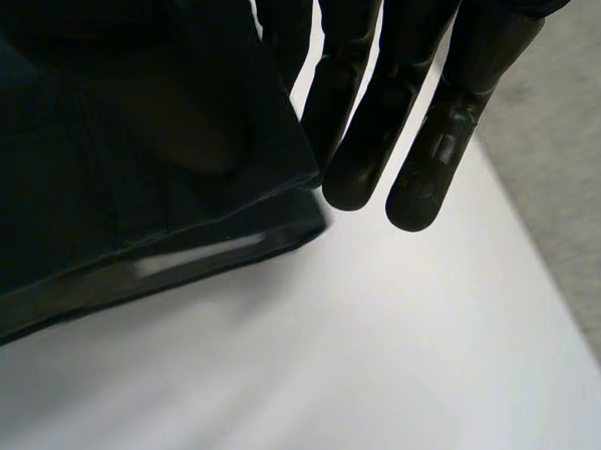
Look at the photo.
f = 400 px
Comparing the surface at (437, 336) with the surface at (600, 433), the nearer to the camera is the surface at (437, 336).
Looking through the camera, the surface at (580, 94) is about 19.4 inches away.
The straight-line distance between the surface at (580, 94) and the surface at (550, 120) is 1.7 inches.
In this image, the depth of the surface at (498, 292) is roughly 19.3 inches.
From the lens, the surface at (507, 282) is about 20.0 inches away.
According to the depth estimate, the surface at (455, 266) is 18.1 inches from the camera.
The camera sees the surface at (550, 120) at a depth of 20.4 inches.
